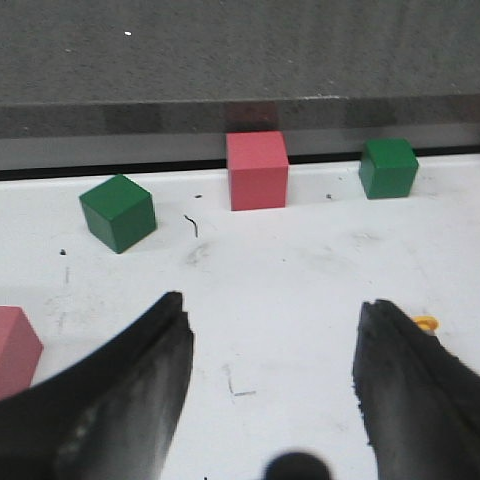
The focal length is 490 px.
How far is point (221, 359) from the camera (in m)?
0.403
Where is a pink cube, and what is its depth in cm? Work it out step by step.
Location: (257, 155)
Edges: (256, 132), (261, 208)
Apparent size = sqrt((261 - 256)**2 + (208 - 132)**2) = 76 px
Real size ~ 8.0 cm
Distance from the camera = focal length * real size / apparent size = 490 * 8.0 / 76 = 51.6 cm
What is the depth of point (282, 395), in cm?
38.5
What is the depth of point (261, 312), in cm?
43.7
